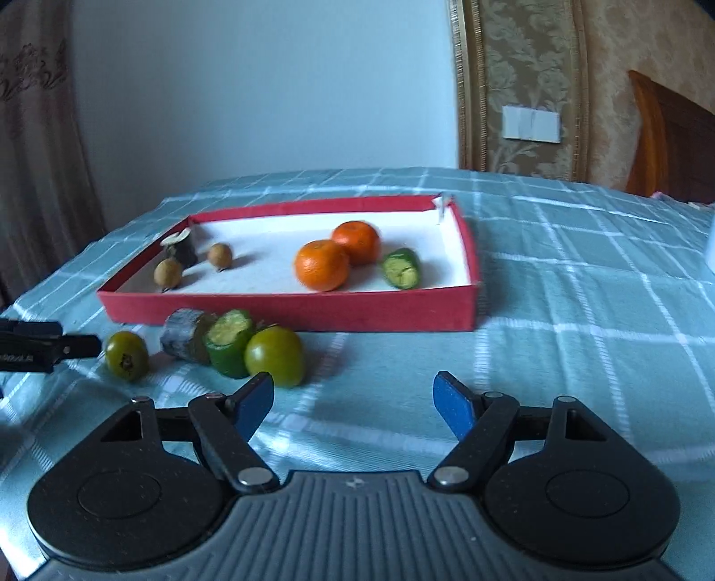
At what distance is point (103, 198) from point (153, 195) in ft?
0.805

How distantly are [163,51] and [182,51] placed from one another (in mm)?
72

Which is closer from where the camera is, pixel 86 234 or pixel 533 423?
pixel 533 423

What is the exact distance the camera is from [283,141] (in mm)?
856

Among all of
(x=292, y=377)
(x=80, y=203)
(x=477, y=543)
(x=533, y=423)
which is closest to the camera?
(x=477, y=543)

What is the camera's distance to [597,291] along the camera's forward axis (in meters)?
0.232

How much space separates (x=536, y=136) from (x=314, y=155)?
622 mm

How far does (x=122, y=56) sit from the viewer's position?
2.202 feet

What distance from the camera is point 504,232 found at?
1.124 ft

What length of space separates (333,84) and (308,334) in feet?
2.644

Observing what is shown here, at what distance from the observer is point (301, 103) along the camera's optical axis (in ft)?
2.607

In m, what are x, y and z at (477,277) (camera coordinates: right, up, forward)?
(0.079, 0.013, 0.205)

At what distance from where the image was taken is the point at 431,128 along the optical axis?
2.680 ft

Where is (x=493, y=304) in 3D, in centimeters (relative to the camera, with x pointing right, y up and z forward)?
(10.3, -0.5, 23.3)

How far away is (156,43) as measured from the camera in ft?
2.181

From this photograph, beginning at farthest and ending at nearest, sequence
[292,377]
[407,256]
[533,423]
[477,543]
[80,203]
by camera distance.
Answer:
1. [80,203]
2. [407,256]
3. [292,377]
4. [533,423]
5. [477,543]

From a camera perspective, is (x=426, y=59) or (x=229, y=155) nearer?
(x=426, y=59)

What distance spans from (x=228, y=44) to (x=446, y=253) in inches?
35.39

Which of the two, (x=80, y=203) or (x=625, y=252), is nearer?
(x=625, y=252)

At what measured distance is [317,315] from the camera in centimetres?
21.4

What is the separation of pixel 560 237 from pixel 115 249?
62.5 cm

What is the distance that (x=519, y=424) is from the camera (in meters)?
0.082

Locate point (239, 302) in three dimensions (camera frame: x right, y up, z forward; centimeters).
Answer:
(-7.6, -0.3, 21.3)
